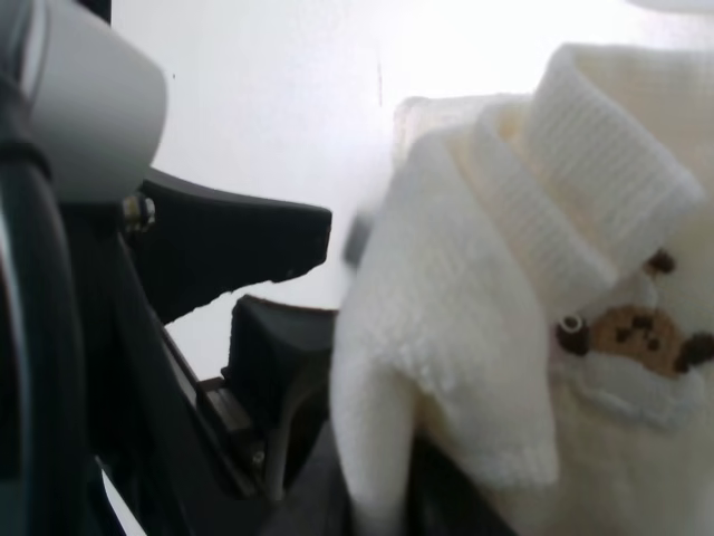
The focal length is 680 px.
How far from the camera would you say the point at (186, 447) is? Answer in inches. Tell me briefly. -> The range from the camera to the point at (186, 447) is 5.0 inches.
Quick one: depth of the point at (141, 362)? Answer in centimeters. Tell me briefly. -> Looking through the camera, the point at (141, 362) is about 13.2 centimeters away.
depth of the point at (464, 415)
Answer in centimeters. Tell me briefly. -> Measured from the camera, the point at (464, 415) is 9.2 centimeters away.
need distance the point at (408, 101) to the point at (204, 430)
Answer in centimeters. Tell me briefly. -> The 3D distance between the point at (408, 101) and the point at (204, 430) comes to 11.5 centimeters.
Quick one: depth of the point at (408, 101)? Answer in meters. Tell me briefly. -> Seen from the camera, the point at (408, 101) lies at a depth of 0.200 meters.
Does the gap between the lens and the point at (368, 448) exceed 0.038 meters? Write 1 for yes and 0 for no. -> 1
